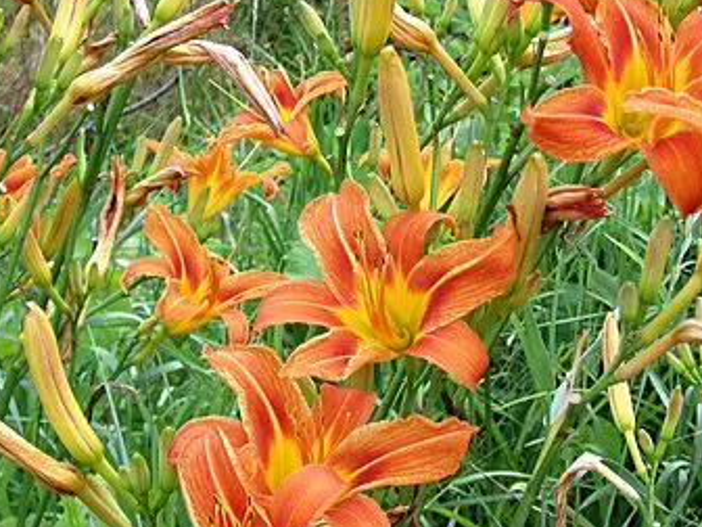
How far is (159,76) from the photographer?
174 inches

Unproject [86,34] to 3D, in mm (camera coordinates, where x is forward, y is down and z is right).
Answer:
(1257, -185, -212)

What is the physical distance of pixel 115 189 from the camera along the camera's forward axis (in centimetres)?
135

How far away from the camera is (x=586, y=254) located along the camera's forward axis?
2.66m

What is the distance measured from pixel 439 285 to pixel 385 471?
0.11 meters

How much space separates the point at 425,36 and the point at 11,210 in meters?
0.47

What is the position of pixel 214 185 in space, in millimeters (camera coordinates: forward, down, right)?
(1577, -80, -138)

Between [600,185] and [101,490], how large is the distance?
0.34 meters

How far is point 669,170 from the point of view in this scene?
82 centimetres

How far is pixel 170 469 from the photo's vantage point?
0.87 meters

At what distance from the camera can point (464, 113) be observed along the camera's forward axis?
1.13m

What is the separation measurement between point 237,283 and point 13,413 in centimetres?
98

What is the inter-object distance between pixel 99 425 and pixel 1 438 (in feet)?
4.40

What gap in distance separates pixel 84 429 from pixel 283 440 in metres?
0.11

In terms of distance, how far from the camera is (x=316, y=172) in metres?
2.72

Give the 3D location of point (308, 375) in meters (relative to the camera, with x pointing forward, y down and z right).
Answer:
(0.82, 0.06, -0.02)

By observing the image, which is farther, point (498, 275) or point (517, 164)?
point (517, 164)

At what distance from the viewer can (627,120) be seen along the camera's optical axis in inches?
32.9

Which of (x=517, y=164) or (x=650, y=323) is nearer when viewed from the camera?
(x=650, y=323)

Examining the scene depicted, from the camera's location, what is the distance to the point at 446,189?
3.43 feet
